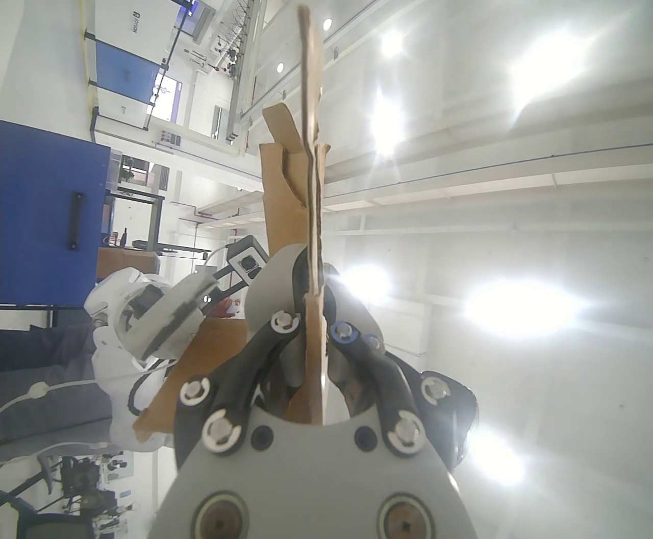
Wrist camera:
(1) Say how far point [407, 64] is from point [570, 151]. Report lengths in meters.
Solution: 2.83 m
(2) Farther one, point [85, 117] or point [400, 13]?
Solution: Point [85, 117]
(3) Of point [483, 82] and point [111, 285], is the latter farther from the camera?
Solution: No
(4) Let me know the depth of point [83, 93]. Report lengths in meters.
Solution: 3.49 m
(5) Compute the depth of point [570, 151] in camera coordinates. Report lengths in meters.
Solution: 3.03 m
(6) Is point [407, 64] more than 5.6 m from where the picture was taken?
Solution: No
